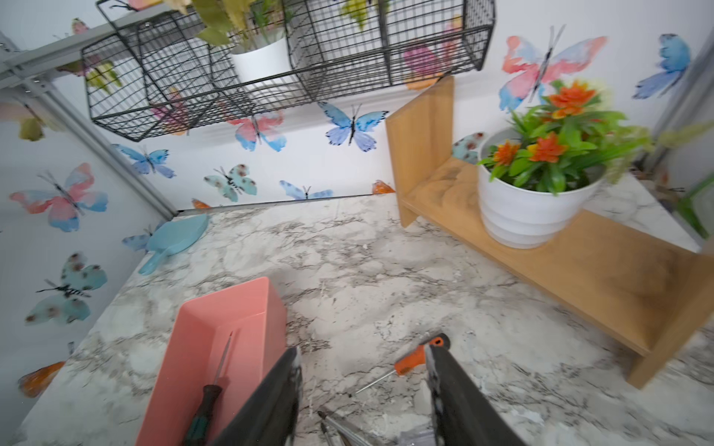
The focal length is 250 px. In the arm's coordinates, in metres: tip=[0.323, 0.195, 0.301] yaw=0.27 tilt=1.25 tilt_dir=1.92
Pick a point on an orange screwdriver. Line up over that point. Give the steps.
Orange screwdriver: at (414, 359)
Spot straight below the gripper: below the picture
Gap right in the picture ≈ 0.015 m
Gap up in the picture ≈ 0.085 m
Picture right, in the arm's axes = (cos(yaw), sin(yaw)) = (cos(0.27), sin(0.27)) = (0.964, 0.267)
Picture up, in the arm's axes = (-sin(yaw), cos(yaw)) = (-0.267, 0.964)
Move = gap right * picture right + gap up * picture up = 0.015 * (0.964, 0.267) + 0.085 * (-0.267, 0.964) = (-0.008, 0.086) m
New position = tip + move = (0.323, 0.195) + (-0.008, 0.086) = (0.315, 0.281) m
Length of the move = sqrt((-0.008)^2 + 0.086^2) = 0.086 m
Lined up before moving (within 0.02 m)? 0.086 >= 0.02, so no
